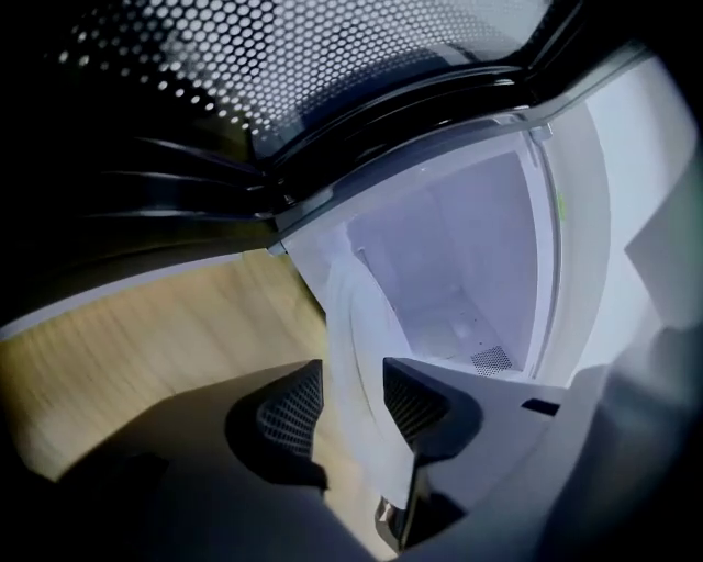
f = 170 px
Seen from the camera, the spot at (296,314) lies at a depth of 148 mm.
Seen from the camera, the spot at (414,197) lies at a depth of 327 mm.
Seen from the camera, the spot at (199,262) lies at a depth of 85 mm.
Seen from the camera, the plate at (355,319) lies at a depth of 186 mm.
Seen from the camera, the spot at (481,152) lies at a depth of 82 mm.
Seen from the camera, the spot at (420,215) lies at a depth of 343 mm.
